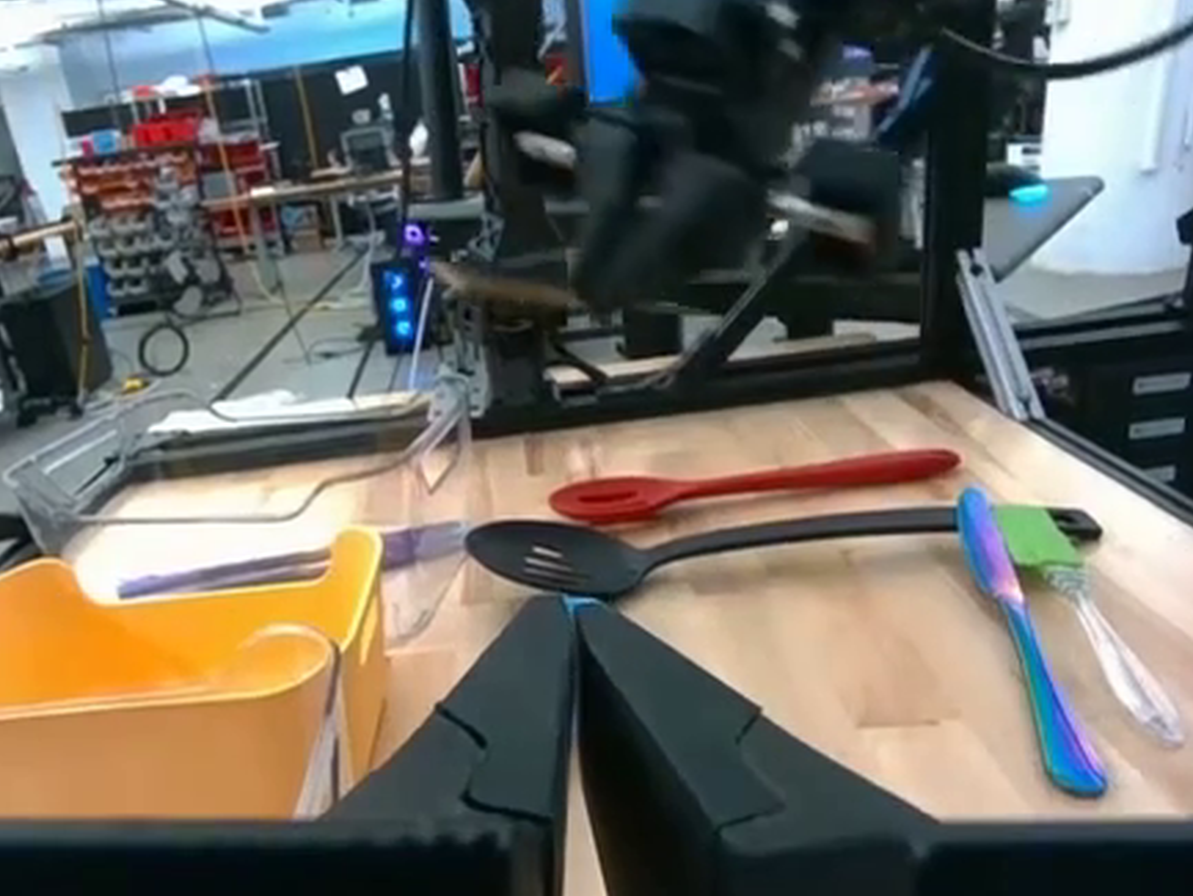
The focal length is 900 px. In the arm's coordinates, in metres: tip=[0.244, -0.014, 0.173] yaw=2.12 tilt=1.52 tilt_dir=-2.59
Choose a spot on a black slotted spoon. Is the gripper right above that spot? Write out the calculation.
Black slotted spoon: at (703, 550)
Where the gripper would land: below the picture
Error right in the picture ≈ 0.083 m
Error up in the picture ≈ 0.345 m
Picture right, in the arm's axes = (cos(yaw), sin(yaw)) = (cos(2.12), sin(2.12)) = (-0.522, 0.853)
Picture up, in the arm's axes = (-sin(yaw), cos(yaw)) = (-0.853, -0.522)
Move = error right × picture right + error up × picture up = 0.083 × (-0.522, 0.853) + 0.345 × (-0.853, -0.522) = (-0.338, -0.109) m
Target = tip + move = (0.244, -0.014) + (-0.338, -0.109) = (-0.094, -0.123) m
Length of the move = √((-0.338)² + (-0.109)²) = 0.355 m
Lined up (within 0.02 m)? 0.355 ≥ 0.02, so no
